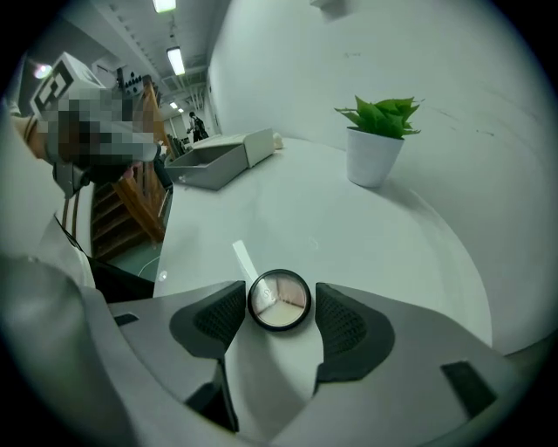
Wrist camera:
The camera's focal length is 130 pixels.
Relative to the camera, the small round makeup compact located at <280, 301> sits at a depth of 0.091 m.
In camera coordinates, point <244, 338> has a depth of 0.087 m.
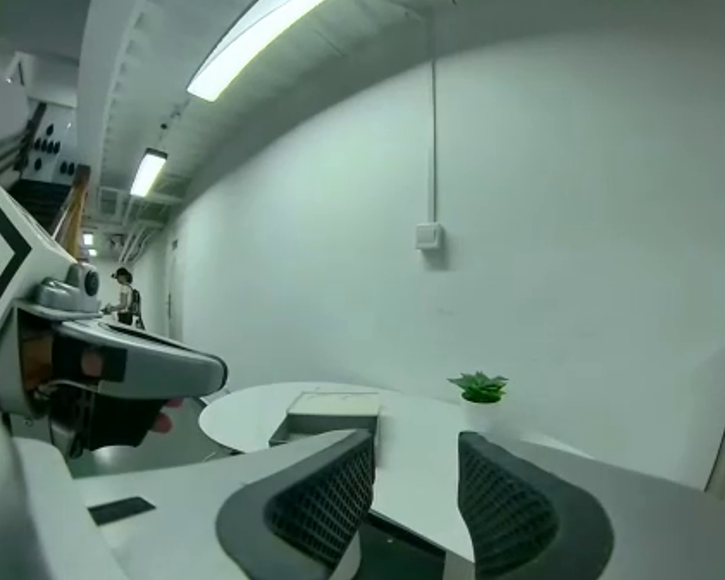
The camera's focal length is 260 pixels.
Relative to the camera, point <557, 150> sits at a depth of 0.631 m.
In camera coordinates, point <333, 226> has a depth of 1.235 m.
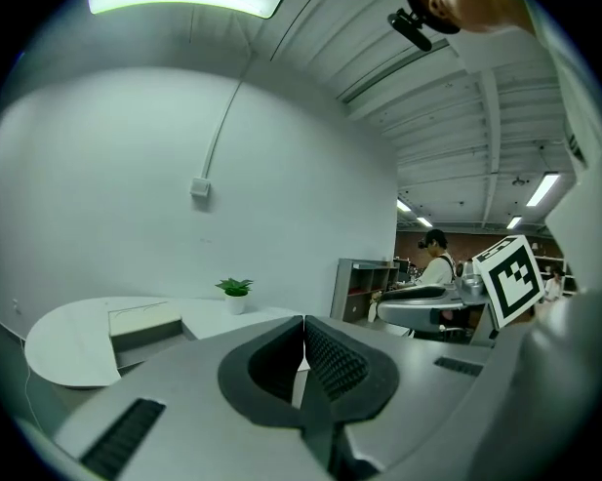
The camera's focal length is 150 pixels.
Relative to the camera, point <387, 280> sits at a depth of 1.340 m.
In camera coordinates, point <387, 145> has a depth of 1.551 m.
